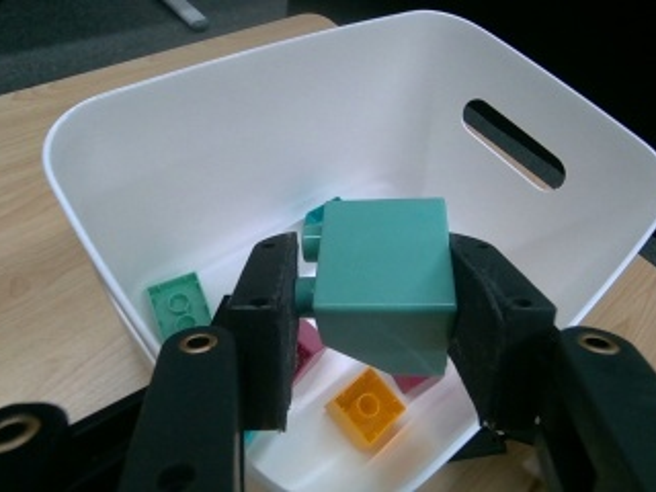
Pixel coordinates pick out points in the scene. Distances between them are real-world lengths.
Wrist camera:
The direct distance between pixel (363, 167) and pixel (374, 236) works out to ten inches.
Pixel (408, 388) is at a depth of eleven inches.
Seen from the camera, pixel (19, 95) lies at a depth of fourteen inches.
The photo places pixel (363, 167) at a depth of fourteen inches.
